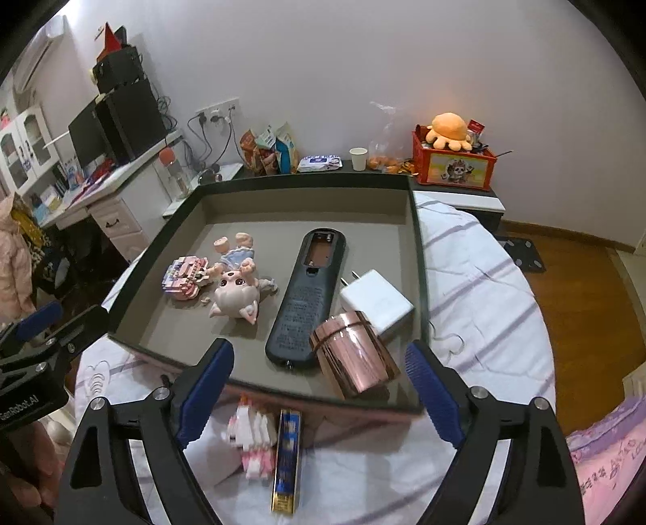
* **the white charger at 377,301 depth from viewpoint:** 19.1 cm
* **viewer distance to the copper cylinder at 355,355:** 14.5 cm
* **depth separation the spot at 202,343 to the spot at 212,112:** 70.9 cm
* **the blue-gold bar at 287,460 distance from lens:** 13.0 cm
